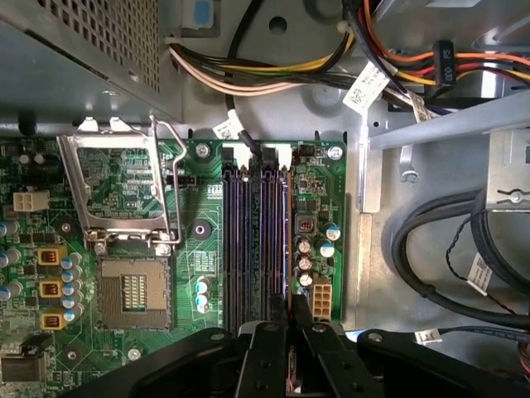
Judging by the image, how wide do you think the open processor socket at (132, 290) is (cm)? around 4.1 cm
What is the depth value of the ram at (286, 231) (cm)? around 17.3 cm
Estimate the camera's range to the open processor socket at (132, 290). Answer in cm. around 18.5 cm
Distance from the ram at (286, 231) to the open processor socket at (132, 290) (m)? around 0.094 m
